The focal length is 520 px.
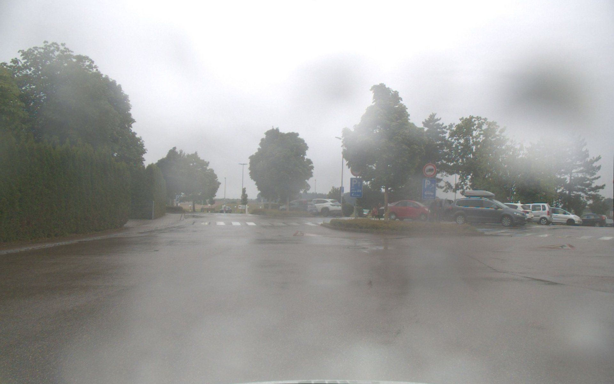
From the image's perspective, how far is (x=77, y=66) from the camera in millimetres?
26128

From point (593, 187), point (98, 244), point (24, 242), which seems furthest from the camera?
point (593, 187)

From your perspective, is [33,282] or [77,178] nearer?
[33,282]

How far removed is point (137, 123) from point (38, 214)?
29.9 m

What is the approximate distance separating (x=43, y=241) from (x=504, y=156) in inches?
2443

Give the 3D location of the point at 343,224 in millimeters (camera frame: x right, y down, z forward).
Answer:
(1509, 1596, 24449)

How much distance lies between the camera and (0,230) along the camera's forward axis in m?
14.4

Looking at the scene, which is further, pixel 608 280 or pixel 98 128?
pixel 98 128

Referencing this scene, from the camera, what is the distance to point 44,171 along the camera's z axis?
16.4 metres

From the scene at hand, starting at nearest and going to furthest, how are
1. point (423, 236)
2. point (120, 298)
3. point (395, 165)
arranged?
point (120, 298), point (423, 236), point (395, 165)

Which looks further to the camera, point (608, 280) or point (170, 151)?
point (170, 151)

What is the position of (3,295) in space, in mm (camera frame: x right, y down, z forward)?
(-8584, 2829, 14367)

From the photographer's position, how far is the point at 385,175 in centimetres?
2345

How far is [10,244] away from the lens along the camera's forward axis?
14832 millimetres

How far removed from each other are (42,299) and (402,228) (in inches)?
550

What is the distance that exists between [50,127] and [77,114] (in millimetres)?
1457

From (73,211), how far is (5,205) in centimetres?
332

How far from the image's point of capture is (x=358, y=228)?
23.2 metres

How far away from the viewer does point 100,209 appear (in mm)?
19962

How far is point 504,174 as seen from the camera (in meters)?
68.8

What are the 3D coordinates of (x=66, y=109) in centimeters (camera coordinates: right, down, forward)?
(-1228, -376, 2579)

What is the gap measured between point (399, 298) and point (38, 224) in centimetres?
1296

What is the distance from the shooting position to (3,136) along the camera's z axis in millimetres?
14714
